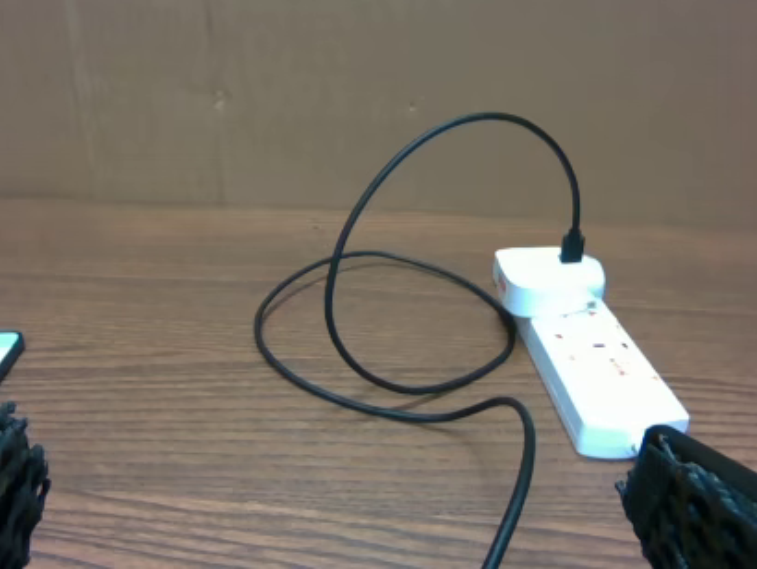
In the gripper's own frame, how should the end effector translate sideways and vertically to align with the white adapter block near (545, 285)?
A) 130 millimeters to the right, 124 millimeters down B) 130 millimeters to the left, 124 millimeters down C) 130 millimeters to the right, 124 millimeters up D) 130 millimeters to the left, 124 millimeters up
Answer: A)
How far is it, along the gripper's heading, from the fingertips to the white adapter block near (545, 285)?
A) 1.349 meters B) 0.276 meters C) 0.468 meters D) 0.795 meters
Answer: B)
